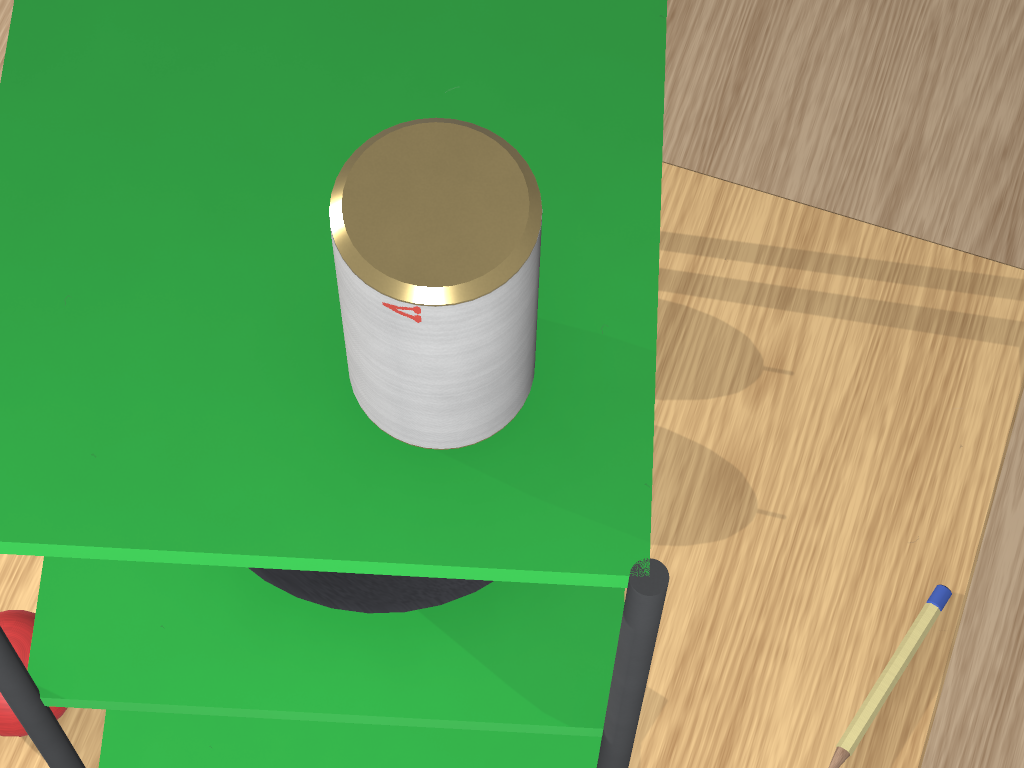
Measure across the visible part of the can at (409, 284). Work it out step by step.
Actual size ~ 6.3 cm
Opposite edges: (338, 284), (538, 284)
Size in pixels = 538 - 338 = 200 px
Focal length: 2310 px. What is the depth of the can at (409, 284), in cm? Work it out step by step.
Depth = focal length * actual size / size in pixels = 2310 * 6.3 / 200 = 72.8 cm
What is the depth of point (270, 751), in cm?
115.4
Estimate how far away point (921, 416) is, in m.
1.454
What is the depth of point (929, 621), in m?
1.388
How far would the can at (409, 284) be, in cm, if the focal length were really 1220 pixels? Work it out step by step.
Depth = focal length * actual size / size in pixels = 1220 * 6.3 / 200 = 38.4 cm
